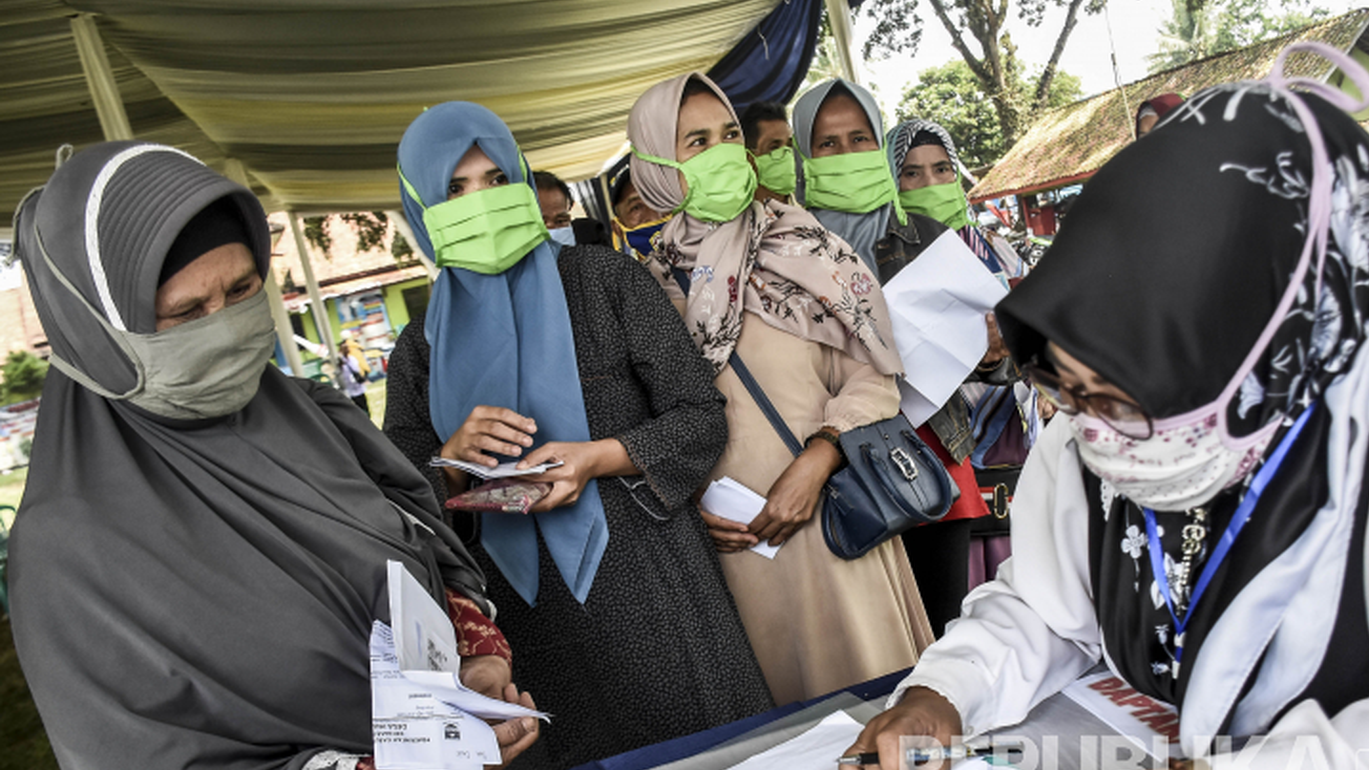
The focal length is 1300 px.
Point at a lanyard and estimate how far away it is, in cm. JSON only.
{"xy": [1221, 543], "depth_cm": 104.3}
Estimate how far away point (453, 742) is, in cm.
115.4
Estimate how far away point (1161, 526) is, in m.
1.102
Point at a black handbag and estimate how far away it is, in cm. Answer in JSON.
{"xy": [869, 478], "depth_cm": 186.7}
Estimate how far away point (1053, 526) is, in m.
1.221
